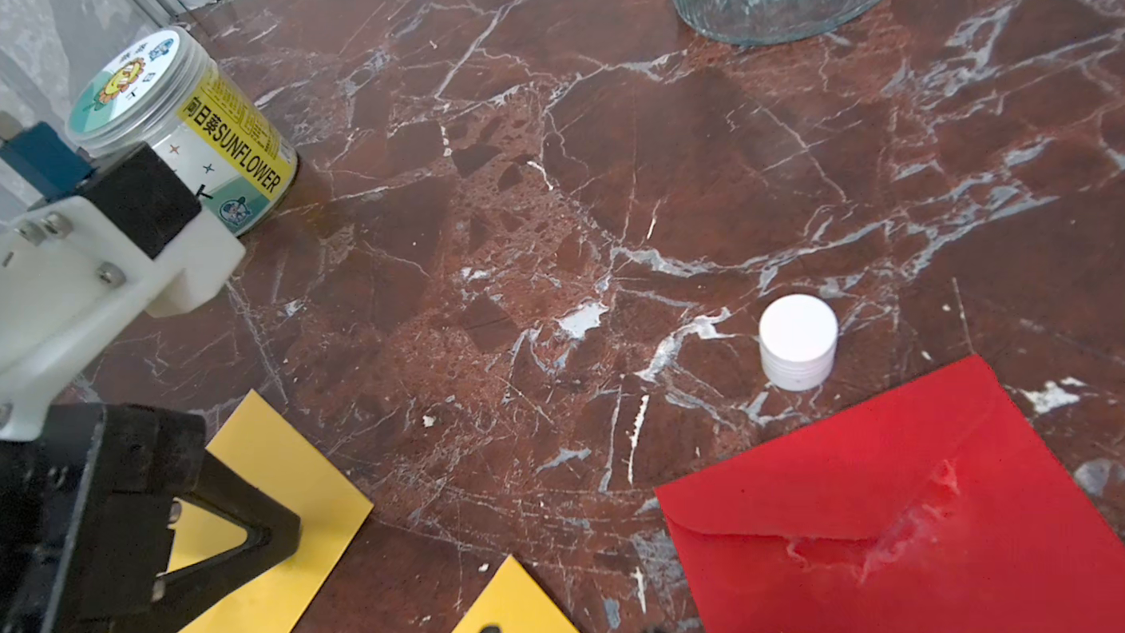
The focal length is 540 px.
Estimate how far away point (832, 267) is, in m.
0.205
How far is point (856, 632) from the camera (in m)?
0.149
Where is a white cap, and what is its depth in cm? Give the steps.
Location: (797, 339)
Opposite edges: (793, 392), (802, 293)
Size in pixels = √((802 - 793)² + (392 - 293)²) = 99 px
Actual size ≈ 3.1 cm
Depth = focal length · actual size / size in pixels = 540 · 3.1 / 99 = 16.9 cm
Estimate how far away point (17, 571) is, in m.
0.132
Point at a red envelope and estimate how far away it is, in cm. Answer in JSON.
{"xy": [940, 607], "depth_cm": 14.5}
